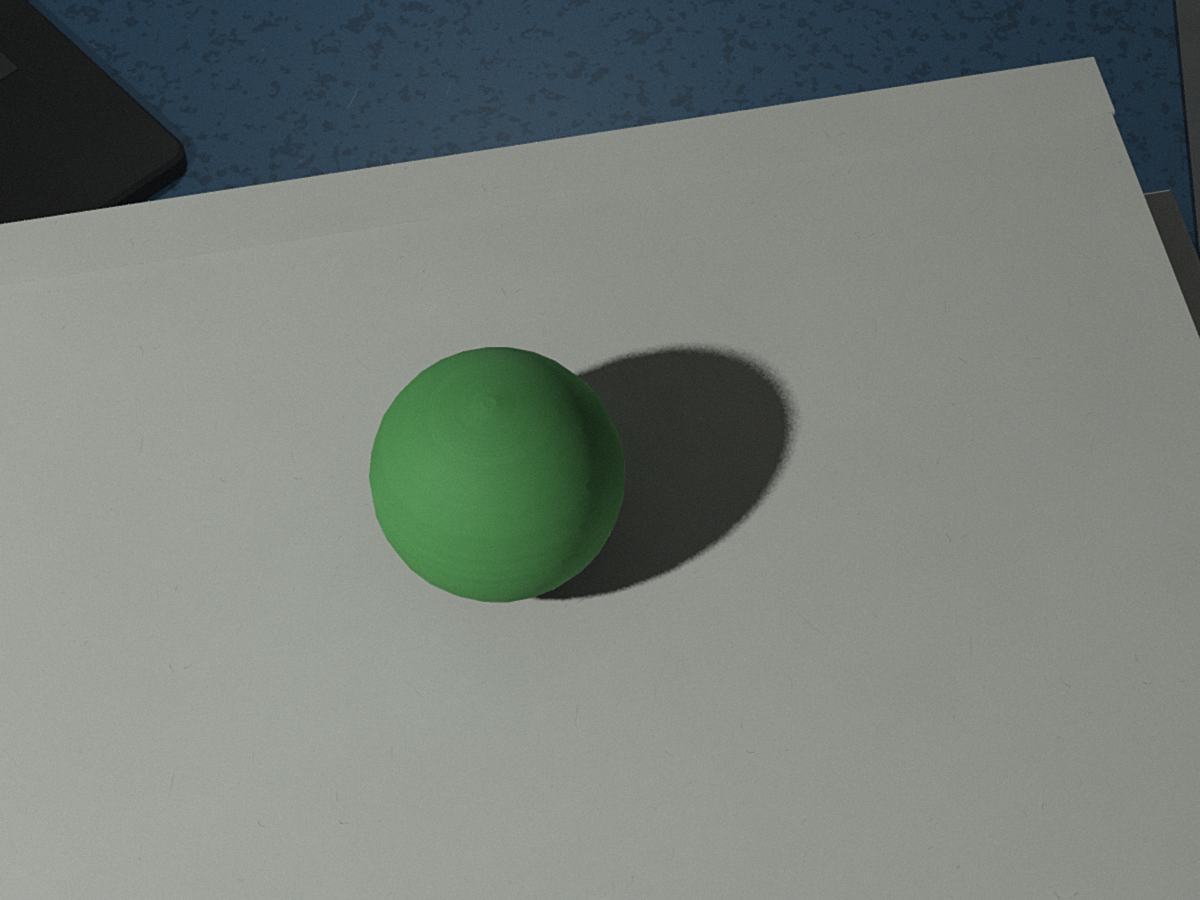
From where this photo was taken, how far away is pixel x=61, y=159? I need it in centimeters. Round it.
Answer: ~101 centimeters
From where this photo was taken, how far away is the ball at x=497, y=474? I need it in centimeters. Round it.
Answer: ~36 centimeters
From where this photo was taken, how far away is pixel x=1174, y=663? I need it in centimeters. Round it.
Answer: ~38 centimeters
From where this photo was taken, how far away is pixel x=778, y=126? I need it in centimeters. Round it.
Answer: ~44 centimeters
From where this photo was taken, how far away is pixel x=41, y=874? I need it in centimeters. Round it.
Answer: ~36 centimeters
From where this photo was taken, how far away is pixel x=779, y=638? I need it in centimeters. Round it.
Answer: ~38 centimeters
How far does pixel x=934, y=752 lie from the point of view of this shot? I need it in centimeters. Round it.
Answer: ~37 centimeters
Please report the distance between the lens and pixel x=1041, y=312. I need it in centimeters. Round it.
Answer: ~42 centimeters
